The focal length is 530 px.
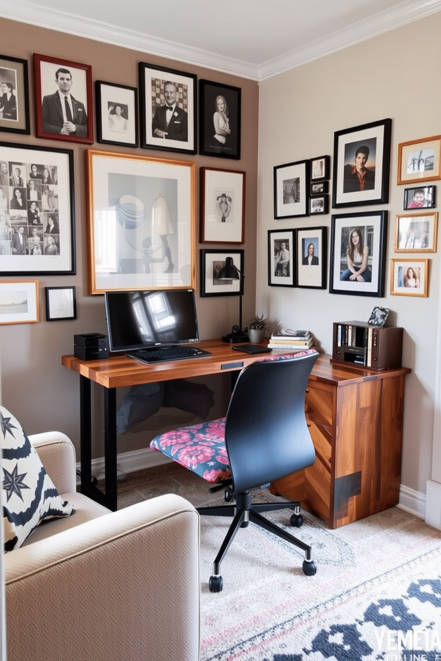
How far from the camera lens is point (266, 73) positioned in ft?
11.5

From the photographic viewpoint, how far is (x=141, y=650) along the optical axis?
1309 mm

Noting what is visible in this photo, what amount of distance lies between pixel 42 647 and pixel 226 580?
1.18 meters

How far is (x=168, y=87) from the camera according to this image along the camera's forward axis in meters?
3.18

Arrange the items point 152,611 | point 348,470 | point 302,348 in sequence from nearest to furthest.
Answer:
point 152,611, point 348,470, point 302,348

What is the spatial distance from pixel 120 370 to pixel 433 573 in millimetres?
1637

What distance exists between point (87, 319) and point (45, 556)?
199cm

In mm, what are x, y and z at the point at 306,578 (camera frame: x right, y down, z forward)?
(354, 1026, 2205)

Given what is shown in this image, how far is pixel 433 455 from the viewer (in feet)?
8.71

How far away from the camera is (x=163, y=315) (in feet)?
10.1

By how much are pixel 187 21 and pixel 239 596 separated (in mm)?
2804

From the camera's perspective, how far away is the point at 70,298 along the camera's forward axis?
2.97m

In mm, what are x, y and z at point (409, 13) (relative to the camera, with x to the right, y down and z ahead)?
(923, -1553, 2605)

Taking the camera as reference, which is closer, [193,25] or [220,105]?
[193,25]

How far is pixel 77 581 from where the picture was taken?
1196 millimetres

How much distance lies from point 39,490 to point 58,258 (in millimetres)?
1636

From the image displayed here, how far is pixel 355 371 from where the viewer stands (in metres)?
2.71

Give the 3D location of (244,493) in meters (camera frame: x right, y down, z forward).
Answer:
(0.11, 0.72, 2.34)

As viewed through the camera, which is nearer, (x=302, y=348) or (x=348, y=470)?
(x=348, y=470)

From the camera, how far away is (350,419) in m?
2.59

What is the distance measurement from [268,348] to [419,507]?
1.17 m

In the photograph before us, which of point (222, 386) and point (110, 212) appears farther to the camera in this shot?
point (222, 386)

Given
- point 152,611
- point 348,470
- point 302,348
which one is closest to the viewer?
point 152,611
